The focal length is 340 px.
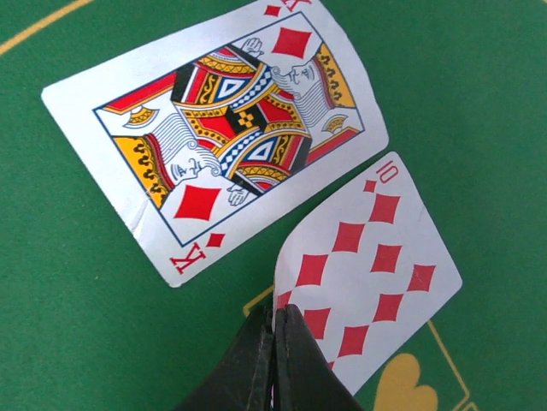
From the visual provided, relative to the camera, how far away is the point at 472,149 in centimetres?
13.2

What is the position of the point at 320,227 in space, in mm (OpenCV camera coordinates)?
(15, 7, 105)

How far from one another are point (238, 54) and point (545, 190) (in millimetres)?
145

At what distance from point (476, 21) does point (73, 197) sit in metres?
0.16

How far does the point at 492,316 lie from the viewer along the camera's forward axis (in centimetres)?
13.7

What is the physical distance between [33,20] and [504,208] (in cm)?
17.3

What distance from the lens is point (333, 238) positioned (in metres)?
0.11

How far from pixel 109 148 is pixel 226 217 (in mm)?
36

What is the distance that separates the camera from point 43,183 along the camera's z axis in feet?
0.27

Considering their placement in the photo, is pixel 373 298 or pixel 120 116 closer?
pixel 120 116

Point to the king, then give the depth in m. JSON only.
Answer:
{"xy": [226, 128], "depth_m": 0.095}

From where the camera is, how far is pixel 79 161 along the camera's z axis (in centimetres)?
8.6

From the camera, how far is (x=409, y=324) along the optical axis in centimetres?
12.0

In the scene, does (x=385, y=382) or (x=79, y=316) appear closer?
(x=79, y=316)

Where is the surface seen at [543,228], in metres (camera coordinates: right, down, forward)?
(0.119, 0.011, 0.146)

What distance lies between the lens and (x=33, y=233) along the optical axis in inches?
3.26

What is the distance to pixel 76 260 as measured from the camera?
0.09 metres

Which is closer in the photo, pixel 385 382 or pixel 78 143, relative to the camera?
pixel 78 143
